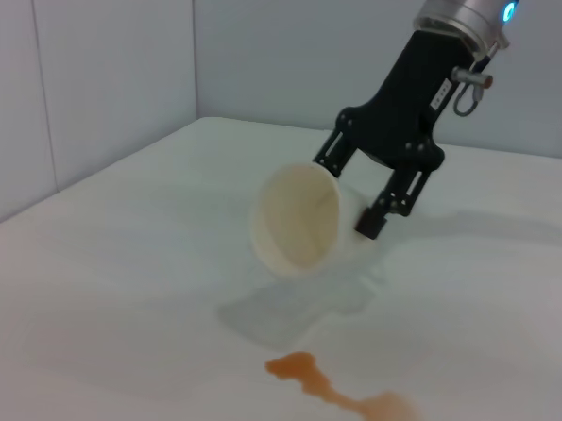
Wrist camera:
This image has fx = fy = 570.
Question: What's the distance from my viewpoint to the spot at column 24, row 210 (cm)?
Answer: 57.6 cm

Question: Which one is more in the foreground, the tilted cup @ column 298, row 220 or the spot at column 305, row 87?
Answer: the tilted cup @ column 298, row 220

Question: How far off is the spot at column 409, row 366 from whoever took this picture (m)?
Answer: 0.385 m

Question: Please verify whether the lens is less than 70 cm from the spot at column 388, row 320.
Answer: yes

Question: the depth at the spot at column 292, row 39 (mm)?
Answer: 865 mm

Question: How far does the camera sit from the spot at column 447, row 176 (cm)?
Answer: 74.7 cm

